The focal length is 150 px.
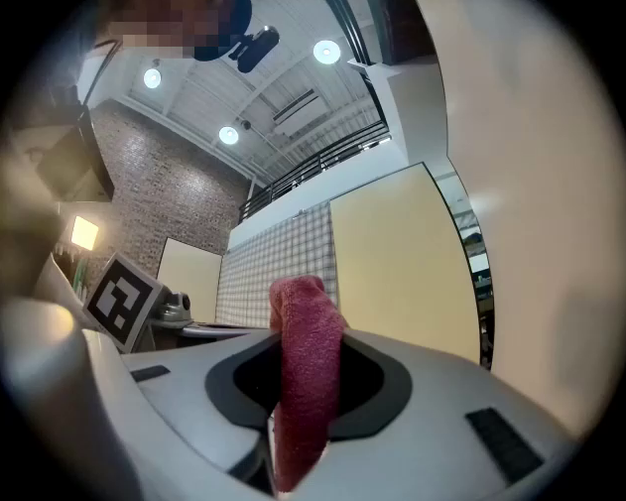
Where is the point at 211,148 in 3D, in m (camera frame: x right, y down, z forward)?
(-2.745, -2.758, 3.135)

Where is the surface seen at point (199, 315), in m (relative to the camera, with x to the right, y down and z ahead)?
(-1.391, 0.806, 1.507)

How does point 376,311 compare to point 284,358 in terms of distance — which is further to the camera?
point 376,311

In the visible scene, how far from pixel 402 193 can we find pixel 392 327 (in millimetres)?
692

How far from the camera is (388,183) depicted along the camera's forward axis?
0.796 m

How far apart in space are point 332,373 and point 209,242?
136.37 inches

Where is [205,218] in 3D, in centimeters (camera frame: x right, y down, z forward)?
(-233.7, -68.9, 283.6)

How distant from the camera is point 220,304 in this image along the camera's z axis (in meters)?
1.626

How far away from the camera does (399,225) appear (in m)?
0.698

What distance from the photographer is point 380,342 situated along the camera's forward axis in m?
0.069

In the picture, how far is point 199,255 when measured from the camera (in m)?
1.750

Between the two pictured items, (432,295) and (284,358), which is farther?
(432,295)

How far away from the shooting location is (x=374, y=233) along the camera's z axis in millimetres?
781

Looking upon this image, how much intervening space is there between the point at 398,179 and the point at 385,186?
87 millimetres

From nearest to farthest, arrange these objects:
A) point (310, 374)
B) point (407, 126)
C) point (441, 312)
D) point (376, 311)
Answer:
point (310, 374), point (441, 312), point (376, 311), point (407, 126)

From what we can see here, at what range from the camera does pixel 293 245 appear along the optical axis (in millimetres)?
1164

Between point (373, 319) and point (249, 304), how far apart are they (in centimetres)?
108.8

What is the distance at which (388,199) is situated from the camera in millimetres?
773

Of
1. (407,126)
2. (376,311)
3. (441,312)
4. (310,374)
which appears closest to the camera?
(310,374)

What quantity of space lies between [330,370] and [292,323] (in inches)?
1.45

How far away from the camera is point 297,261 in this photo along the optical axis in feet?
3.578

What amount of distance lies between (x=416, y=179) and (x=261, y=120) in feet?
12.550

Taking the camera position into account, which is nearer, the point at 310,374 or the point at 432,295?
the point at 310,374
